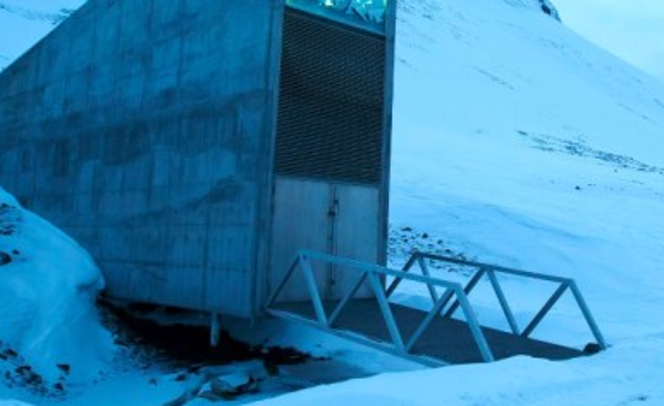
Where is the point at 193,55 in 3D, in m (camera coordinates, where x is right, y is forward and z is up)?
(-2.09, 11.83, 2.31)

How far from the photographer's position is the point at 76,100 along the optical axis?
15.6m

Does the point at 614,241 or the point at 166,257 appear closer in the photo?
the point at 166,257

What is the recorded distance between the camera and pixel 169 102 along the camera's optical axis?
12392 millimetres

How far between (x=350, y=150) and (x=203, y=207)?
2260mm

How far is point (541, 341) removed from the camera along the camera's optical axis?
29.9 feet

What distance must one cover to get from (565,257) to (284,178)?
7.10 meters

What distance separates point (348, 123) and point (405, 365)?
391cm

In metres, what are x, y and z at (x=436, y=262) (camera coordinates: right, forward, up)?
(2.09, 14.65, -1.18)

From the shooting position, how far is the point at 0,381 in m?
10.6

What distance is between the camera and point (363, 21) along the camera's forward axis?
1111 cm

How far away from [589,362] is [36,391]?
7101 mm

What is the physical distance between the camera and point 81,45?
51.1 feet

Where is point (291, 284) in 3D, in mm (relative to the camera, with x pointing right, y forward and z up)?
(-493, 10603, -1096)

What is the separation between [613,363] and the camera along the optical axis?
25.1 feet

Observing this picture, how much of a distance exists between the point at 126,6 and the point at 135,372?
644cm

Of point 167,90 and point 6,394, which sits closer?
point 6,394

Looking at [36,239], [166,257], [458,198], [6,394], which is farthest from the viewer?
[458,198]

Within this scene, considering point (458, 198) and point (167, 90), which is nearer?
point (167, 90)

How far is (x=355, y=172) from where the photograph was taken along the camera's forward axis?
448 inches

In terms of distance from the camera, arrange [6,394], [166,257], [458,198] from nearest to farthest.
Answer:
[6,394]
[166,257]
[458,198]

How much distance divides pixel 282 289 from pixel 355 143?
2.43 m

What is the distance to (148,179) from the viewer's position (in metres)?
12.9
